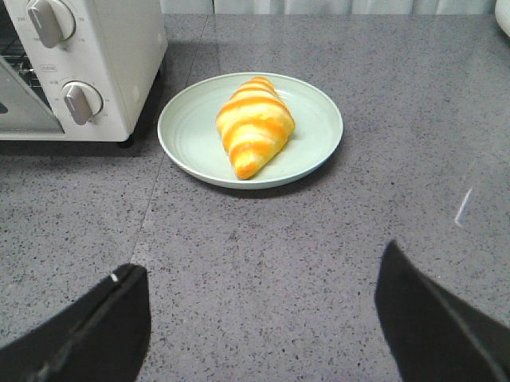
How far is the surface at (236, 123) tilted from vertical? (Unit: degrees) 57°
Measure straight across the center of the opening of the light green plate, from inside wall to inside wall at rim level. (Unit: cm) 18.7 cm
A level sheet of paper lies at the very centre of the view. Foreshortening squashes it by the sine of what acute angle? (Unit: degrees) 46°
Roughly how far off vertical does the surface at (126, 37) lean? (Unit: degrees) 0°
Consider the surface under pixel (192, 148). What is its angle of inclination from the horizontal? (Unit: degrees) 5°
